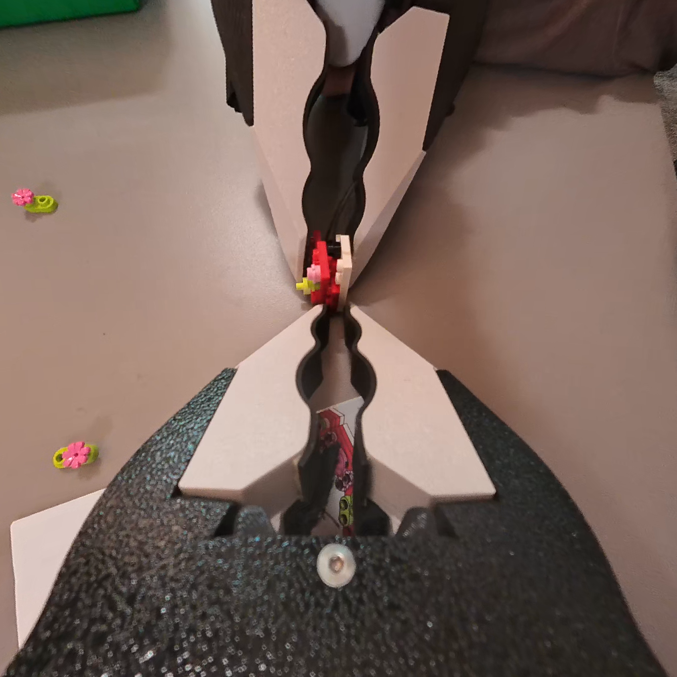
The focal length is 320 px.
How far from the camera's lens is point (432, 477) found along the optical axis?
6.7cm

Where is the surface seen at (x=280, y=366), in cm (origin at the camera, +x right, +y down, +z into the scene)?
(-1.7, 0.9, 9.6)

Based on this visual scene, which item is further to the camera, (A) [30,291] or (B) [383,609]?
(A) [30,291]

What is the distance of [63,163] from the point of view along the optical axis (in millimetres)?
180

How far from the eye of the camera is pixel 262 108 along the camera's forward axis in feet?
0.384

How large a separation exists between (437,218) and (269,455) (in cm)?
15.2

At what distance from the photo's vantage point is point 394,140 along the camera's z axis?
125 mm

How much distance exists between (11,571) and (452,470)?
16.9 centimetres

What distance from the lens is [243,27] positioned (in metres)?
0.108

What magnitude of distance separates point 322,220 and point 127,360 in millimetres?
117

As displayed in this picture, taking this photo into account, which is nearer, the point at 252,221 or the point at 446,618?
the point at 446,618

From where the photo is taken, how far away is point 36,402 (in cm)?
14.0

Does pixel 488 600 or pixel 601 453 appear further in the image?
pixel 601 453

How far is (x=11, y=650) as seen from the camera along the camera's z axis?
113 millimetres

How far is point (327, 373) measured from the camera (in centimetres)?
14.7

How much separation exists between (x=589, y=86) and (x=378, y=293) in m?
0.196

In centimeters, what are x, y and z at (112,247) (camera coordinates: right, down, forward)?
(-11.6, -4.6, 16.4)

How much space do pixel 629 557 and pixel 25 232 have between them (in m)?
0.311

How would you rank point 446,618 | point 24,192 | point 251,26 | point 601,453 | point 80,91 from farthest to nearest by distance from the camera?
point 80,91 > point 24,192 > point 601,453 > point 251,26 > point 446,618

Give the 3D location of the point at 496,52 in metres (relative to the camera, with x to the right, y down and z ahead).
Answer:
(0.095, -0.172, 0.198)

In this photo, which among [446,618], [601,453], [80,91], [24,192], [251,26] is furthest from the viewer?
[80,91]

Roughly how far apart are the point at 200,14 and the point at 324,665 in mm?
330

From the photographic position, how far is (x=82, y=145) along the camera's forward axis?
0.184 meters
